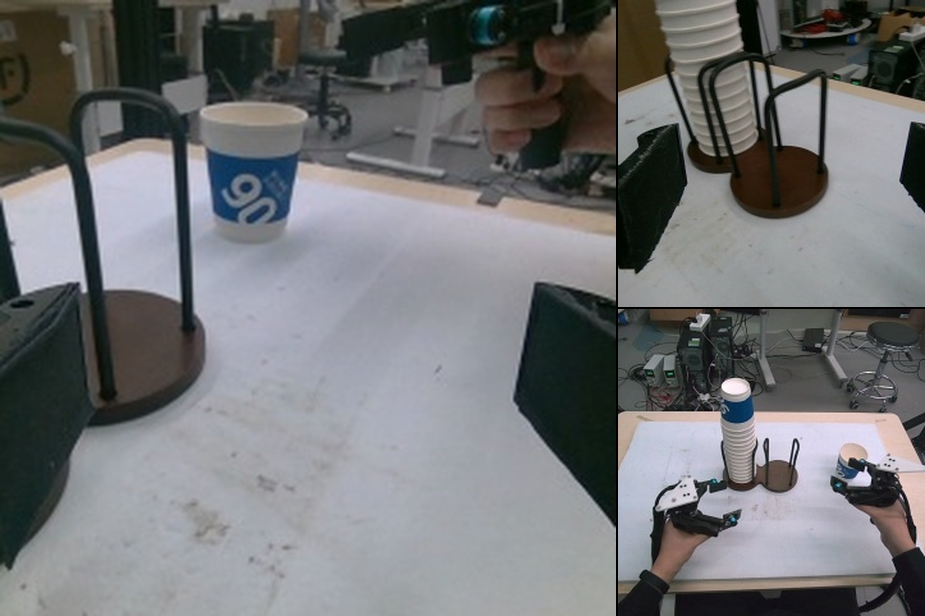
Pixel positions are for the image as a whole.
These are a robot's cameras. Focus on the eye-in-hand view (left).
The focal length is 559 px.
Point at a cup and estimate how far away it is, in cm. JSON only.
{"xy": [252, 168], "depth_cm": 39.5}
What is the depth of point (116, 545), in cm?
20.2
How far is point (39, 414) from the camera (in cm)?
8.0
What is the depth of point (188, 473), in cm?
23.3
